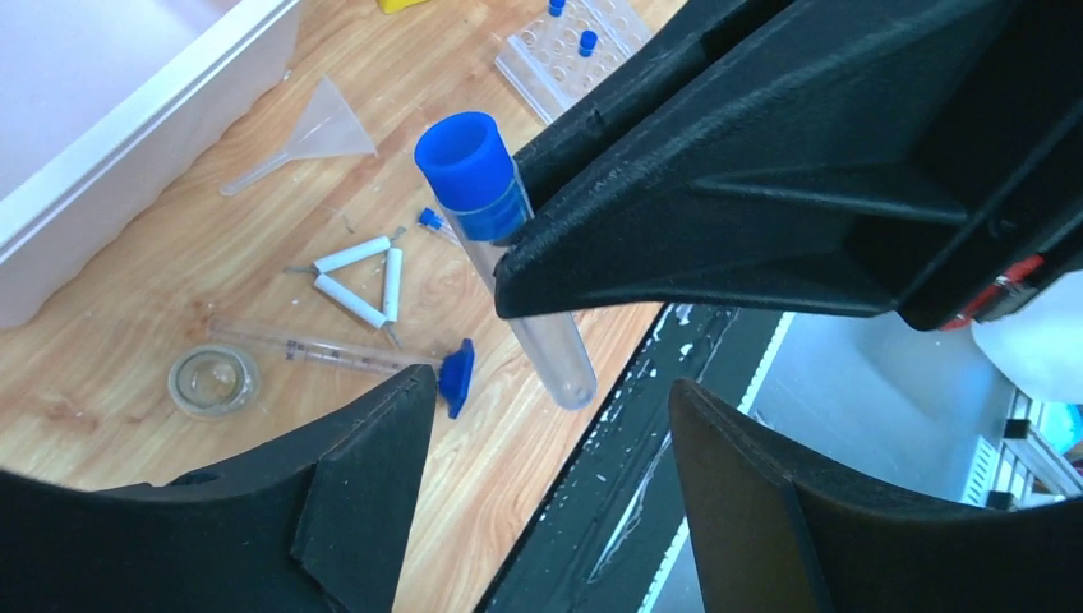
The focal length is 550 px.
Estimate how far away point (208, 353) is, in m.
0.29
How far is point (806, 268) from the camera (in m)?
0.11
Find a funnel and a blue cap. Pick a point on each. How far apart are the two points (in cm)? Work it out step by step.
Funnel: pixel (328, 134), depth ~ 39.3 cm
Blue cap: pixel (456, 369), depth ~ 38.1 cm
Offset in the image plane ~ 19.1 cm
Depth offset = 39.3 - 38.1 = 1.2 cm
Total distance = sqrt(offset in the image plane**2 + depth offset**2) = sqrt(19.1**2 + 1.2**2) = 19.1 cm
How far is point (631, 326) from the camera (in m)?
0.50
